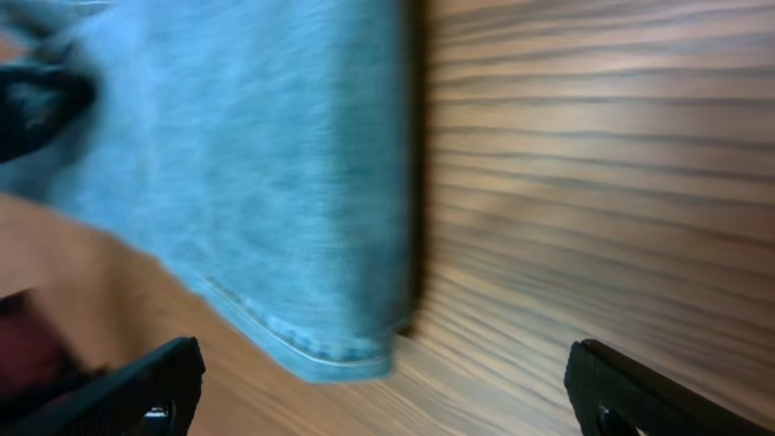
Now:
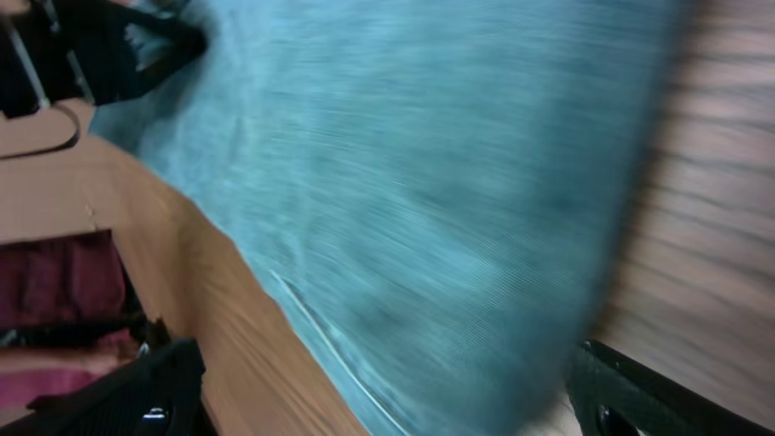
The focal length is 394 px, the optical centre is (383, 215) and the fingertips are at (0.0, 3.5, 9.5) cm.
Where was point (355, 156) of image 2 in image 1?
[235, 166]
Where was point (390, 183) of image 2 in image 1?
[260, 180]
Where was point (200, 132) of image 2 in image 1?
[106, 171]
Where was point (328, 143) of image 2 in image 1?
[215, 160]
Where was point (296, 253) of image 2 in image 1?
[208, 251]
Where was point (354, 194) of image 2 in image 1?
[239, 194]
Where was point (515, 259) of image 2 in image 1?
[342, 213]
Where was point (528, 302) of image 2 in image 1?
[357, 239]
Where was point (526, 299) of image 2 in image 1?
[355, 238]
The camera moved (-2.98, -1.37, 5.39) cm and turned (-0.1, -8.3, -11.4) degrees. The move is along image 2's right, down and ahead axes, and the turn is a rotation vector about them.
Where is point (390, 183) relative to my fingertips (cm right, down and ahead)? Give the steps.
Same point in image 1: (260, 180)
Lens distortion: small
Corrected for the turn = (260, 180) rotated by (0.1, 8.3, 11.4) degrees = (329, 163)
Disparity in x = 329 - 390 = -61 px
Pixels from centre = 329 - 383 = -54 px
Depth = (focal length * move right - pixels from centre * move ahead) / disparity = (394 * (-2.98) - (-54) * 5.39) / (-61) = (-1174.12 - (-291.06)) / (-61) = -883.06 / (-61) = 14.5 cm
Right of the camera = (x - centre x) * depth / focal length = (390 - 383) * 14.5 / 394 = 0.3 cm
Down from the camera = (y - centre y) * depth / focal length = (183 - 215) * 14.5 / 394 = -1.2 cm
From the fingertips = (right, down, depth) - fingertips = (0.3, -1.2, 14.5) - (0.0, 3.5, 9.5) = (0.3, -4.7, 5.0) cm
Would closing now pinch that exact spot? no
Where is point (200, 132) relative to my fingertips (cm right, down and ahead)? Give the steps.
Same point in image 1: (106, 171)
Lens distortion: small
Corrected for the turn = (106, 171) rotated by (0.1, 8.3, 11.4) degrees = (196, 130)
Disparity in x = 196 - 200 = -4 px, too small to triangulate
Depth by eye: about 29.3 cm
Right of the camera = (x - centre x) * depth / focal length = (200 - 383) * 29.3 / 394 = -13.6 cm
Down from the camera = (y - centre y) * depth / focal length = (132 - 215) * 29.3 / 394 = -6.2 cm
From the fingertips = (right, down, depth) - fingertips = (-13.6, -6.2, 29.3) - (0.0, 3.5, 9.5) = (-13.6, -9.7, 19.8) cm
Would closing now pinch that exact spot? no
